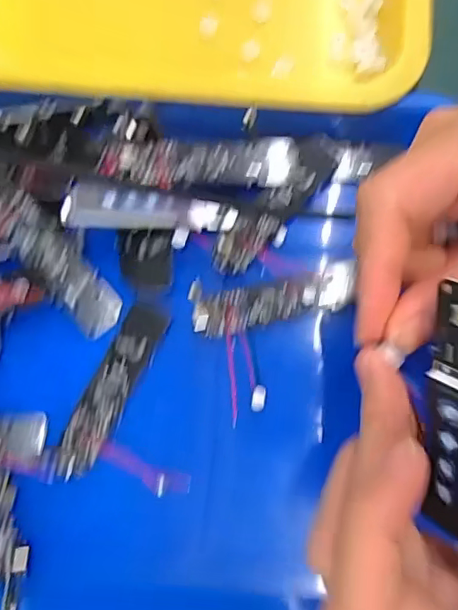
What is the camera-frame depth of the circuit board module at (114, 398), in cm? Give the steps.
Opposite edges: (160, 304), (62, 478)
True span parallel to the image plane ≈ 9.0 cm
Span in the image = √((160 − 62)² + (478 − 304)²) = 200 px
Focal length ≈ 560 px
Distance from the camera = focal length × true span / span in the image = 560 × 9.0 / 200 = 25.2 cm
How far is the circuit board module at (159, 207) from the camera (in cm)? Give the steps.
Opposite edges: (61, 207), (238, 212)
True span parallel to the image plane ≈ 8.1 cm
Span in the image = √((238 − 61)² + (212 − 207)²) = 177 px
Distance from the camera = focal length × true span / span in the image = 560 × 8.1 / 177 = 25.6 cm
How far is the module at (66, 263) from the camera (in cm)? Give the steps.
Opposite edges: (10, 200), (116, 324)
True span parallel to the image plane ≈ 7.6 cm
Span in the image = √((116 − 10)² + (324 − 200)²) = 163 px
Distance from the camera = focal length × true span / span in the image = 560 × 7.6 / 163 = 26.1 cm
